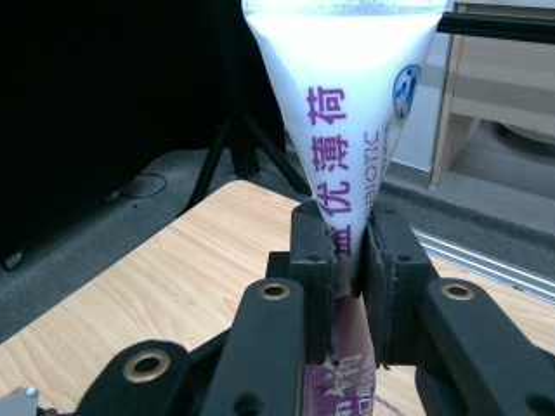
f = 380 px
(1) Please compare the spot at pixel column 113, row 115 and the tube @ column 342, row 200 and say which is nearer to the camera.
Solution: the tube @ column 342, row 200
